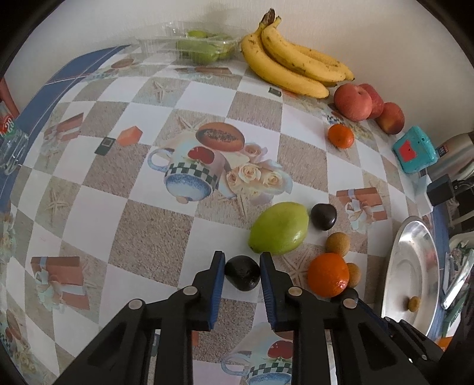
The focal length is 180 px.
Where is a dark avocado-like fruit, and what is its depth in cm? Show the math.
Position in the image: (243, 273)
Opposite edges: (231, 284), (254, 260)
Apparent span = sqrt((254 - 231)^2 + (284 - 260)^2) = 33 px
Real span ≈ 2.4 cm
Depth = focal length * real span / apparent span = 180 * 2.4 / 33 = 13.1 cm
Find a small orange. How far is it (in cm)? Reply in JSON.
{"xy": [341, 135], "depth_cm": 19.6}
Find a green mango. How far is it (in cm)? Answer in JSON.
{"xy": [278, 228], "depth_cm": 13.0}
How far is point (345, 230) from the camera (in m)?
0.18
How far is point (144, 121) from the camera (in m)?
0.17
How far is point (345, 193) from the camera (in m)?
0.20
